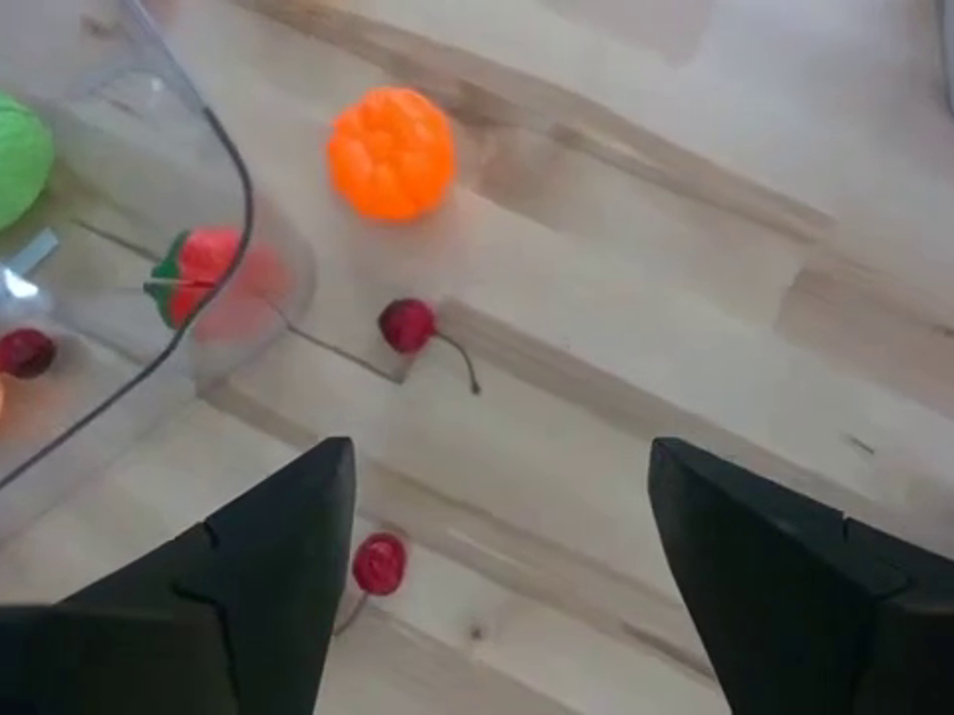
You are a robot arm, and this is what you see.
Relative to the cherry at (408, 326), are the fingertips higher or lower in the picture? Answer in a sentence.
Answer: The fingertips are lower in the picture.
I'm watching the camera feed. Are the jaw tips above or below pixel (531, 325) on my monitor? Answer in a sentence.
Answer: The jaw tips appear below pixel (531, 325) in the frame.
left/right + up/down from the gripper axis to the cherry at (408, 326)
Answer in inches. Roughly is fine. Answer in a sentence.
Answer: You'd move 1in to the left and 1in down.
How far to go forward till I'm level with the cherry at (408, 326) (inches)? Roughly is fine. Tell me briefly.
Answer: About 6in along the axis.
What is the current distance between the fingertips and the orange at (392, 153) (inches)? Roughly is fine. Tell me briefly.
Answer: About 7in from the orange at (392, 153).
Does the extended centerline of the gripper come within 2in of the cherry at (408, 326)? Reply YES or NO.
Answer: YES
